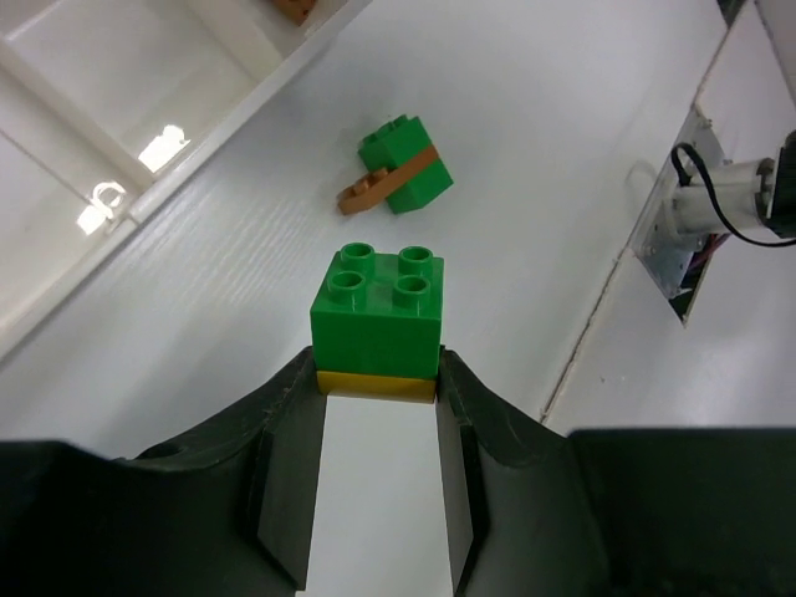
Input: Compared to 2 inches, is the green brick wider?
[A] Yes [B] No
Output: [B]
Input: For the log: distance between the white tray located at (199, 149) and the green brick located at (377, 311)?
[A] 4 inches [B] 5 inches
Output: [B]
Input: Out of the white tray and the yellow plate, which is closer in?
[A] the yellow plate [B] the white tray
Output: [A]
